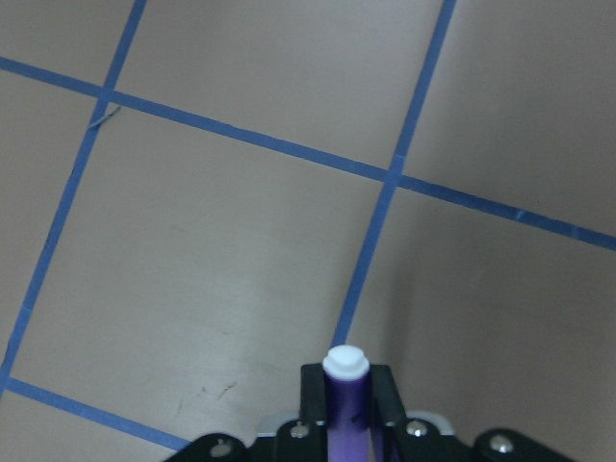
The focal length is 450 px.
Camera distance of the surface at (341,252)?
Answer:
13 inches
what depth is the surface at (465,379) at
Answer:
13 inches
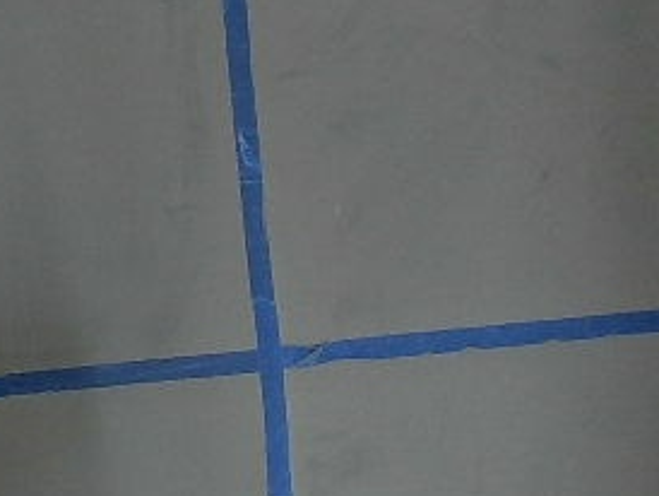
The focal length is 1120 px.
Camera distance of the surface at (128,87)?
Answer:
19 inches
what depth is the surface at (18,63) at
Answer:
19 inches
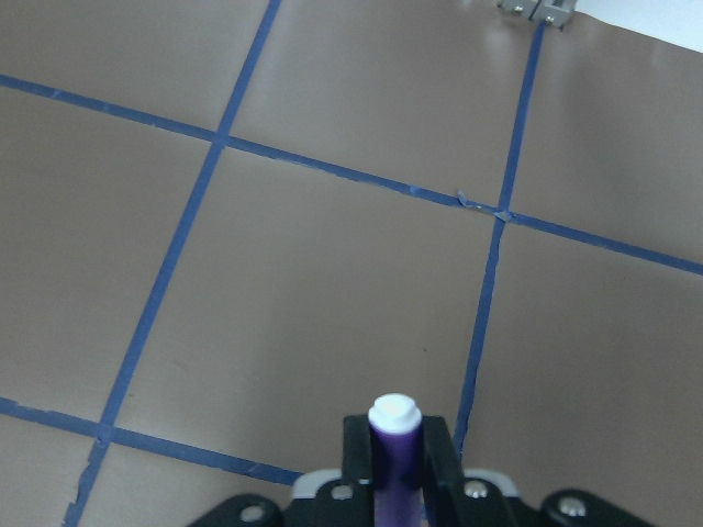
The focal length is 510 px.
Camera distance of the surface at (610,186)?
Answer:
18 inches
what depth is the surface at (57,170) at
Answer:
16 inches
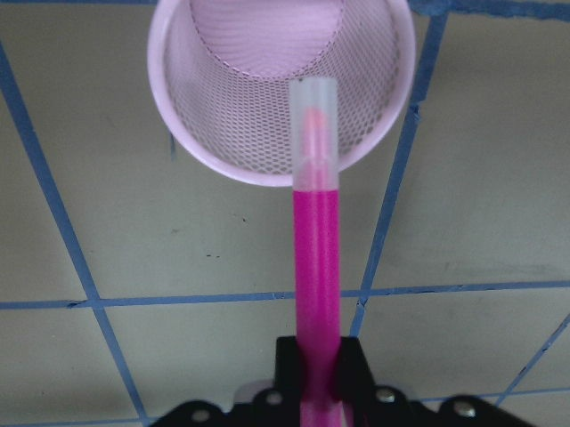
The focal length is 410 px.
Camera distance of the surface at (10,353)?
Answer:
16 inches
what depth is the surface at (403,237) at
Answer:
13 inches
